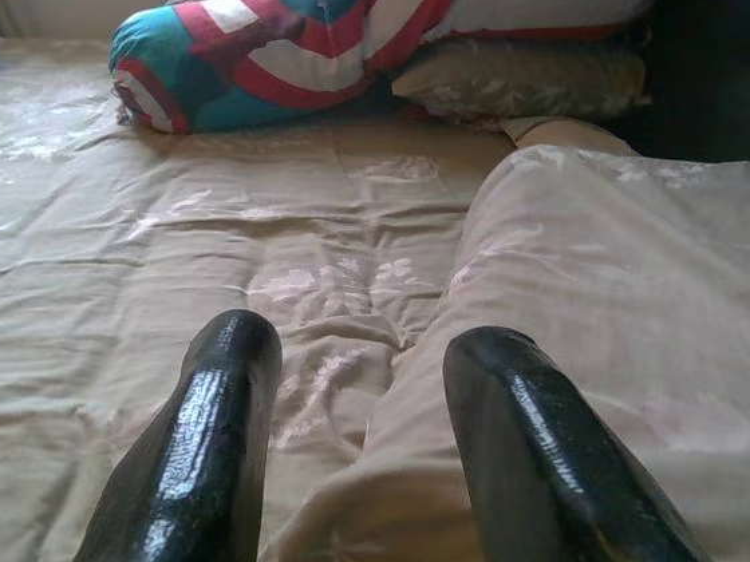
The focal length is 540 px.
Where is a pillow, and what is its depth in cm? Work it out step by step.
Pixel: (472, 79)
Opposite edges: (395, 80), (643, 80)
Size in pixels = 643 - 395 = 248 px
Physical size ~ 39.1 cm
Distance from the camera = focal length * physical size / size in pixels = 540 * 39.1 / 248 = 85.1 cm
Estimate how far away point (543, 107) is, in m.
0.830
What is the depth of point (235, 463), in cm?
6.3
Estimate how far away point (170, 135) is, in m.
0.838
